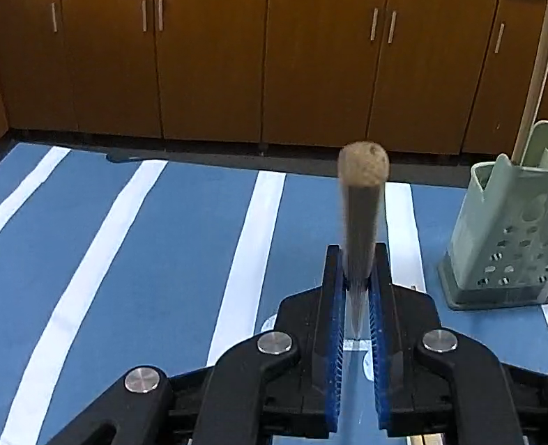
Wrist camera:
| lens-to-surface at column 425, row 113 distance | 143 centimetres |
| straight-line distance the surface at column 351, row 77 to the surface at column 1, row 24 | 138 centimetres |
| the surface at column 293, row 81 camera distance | 139 centimetres |
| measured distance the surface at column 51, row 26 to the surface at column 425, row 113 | 142 centimetres |
